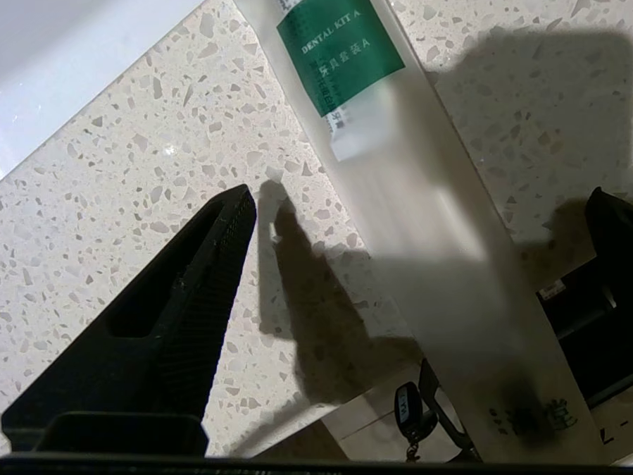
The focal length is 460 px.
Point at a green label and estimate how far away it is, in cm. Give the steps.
Location: (339, 44)
Edges: (294, 64), (379, 19)
Span in the image = √((379 - 294)² + (64 - 19)²) = 96 px
True span ≈ 2.6 cm
Depth = focal length × true span / span in the image = 460 × 2.6 / 96 = 12.5 cm
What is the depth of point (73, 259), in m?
0.156
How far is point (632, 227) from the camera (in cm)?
8.3
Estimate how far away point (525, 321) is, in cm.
11.7
